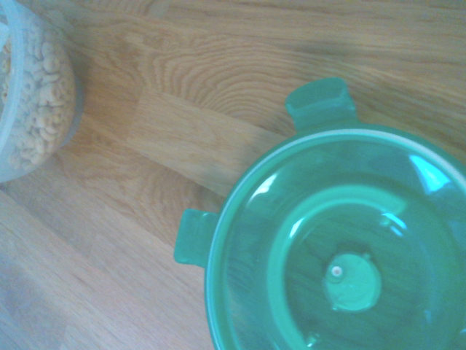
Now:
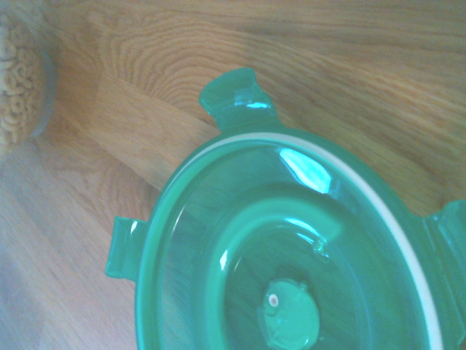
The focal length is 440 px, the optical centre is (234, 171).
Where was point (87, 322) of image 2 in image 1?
[125, 322]
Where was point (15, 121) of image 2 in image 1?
[55, 131]
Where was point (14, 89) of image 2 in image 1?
[58, 100]
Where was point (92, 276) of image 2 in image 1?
[130, 276]
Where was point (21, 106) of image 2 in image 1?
[61, 117]
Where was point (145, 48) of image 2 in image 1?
[194, 65]
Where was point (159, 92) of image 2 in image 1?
[210, 103]
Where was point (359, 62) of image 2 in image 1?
[414, 76]
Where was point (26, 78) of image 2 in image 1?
[67, 91]
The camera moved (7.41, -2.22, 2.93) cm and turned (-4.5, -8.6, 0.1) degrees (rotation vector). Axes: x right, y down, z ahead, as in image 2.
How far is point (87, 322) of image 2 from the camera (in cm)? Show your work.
In image 1: (125, 322)
Lens distortion: small
Without the rotation = (125, 322) rotated by (4.5, 8.6, -0.1) degrees = (195, 281)
Shift in x = 195 - 87 = 108 px
Pixels from centre = 195 - 234 = -39 px
Depth = (focal length × move right - pixels from centre × move ahead) / shift = (440 × 7.41 - (-39) × 2.93) / 108 = (3260.4 - (-114.27)) / 108 = 3374.67 / 108 = 31.2 cm
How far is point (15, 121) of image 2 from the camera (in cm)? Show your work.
In image 1: (55, 131)
Lens distortion: small
Without the rotation = (55, 131) rotated by (4.5, 8.6, -0.1) degrees = (127, 99)
Shift in x = 127 - 15 = 112 px
Pixels from centre = 127 - 234 = -107 px
Depth = (focal length × move right - pixels from centre × move ahead) / shift = (440 × 7.41 - (-107) × 2.93) / 112 = (3260.4 - (-313.51)) / 112 = 3573.91 / 112 = 31.9 cm
